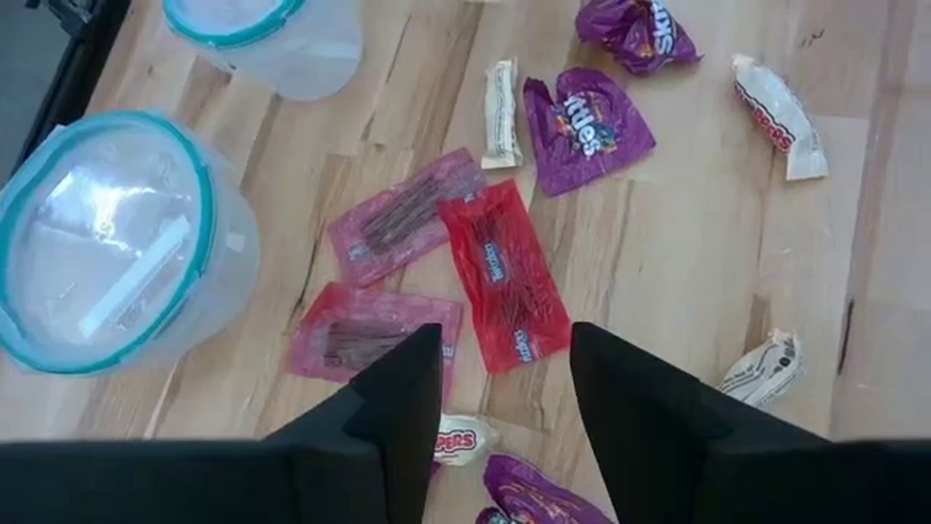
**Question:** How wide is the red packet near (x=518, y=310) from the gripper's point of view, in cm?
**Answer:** 5.3 cm

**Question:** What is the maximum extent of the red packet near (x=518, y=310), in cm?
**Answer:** 11.3 cm

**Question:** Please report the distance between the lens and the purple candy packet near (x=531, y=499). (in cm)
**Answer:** 25.7 cm

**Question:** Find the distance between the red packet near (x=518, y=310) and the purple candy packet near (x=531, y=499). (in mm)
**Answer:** 106 mm

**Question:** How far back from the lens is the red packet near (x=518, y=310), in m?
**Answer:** 0.288 m

